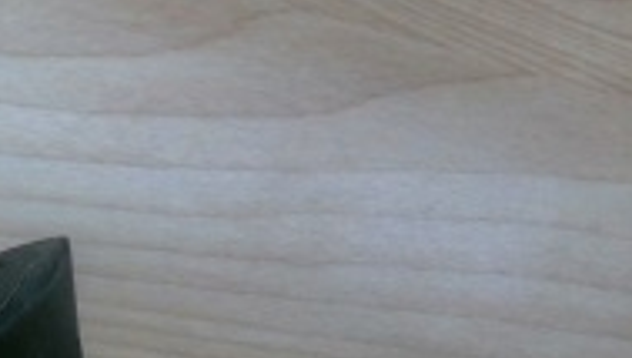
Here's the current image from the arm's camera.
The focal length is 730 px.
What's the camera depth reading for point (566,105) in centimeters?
roughly 16.0 centimetres
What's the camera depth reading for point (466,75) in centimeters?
roughly 15.9 centimetres
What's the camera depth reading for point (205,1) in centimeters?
roughly 15.7 centimetres
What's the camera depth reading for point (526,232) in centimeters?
roughly 15.1 centimetres
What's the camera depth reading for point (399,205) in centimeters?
roughly 15.0 centimetres
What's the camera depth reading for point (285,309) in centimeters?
roughly 14.2 centimetres
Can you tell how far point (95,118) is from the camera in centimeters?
roughly 14.8 centimetres
